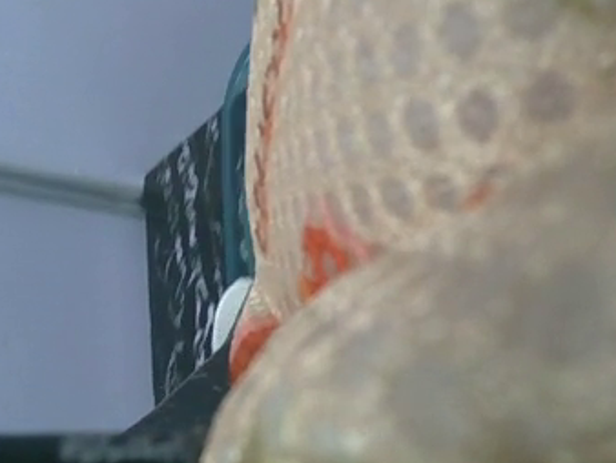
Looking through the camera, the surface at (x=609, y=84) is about 63 millimetres away.
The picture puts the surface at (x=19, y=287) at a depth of 880 millimetres.
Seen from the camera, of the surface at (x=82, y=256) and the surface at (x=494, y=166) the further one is the surface at (x=82, y=256).
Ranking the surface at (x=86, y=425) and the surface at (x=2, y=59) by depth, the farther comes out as the surface at (x=86, y=425).
